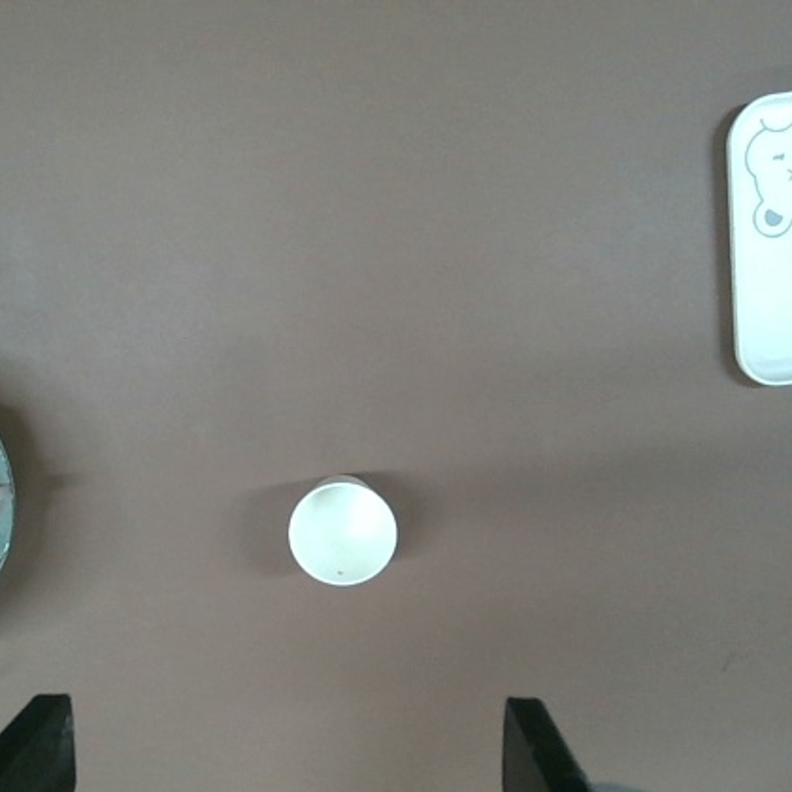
Prompt: Along the approach axis only, how far from the fingertips to the cup located at (342, 527)? Reply in plain English.
Response: Approximately 369 millimetres.

Prompt: right shift needed to reach the cup located at (342, 527)? Reply YES or NO.
Response: YES

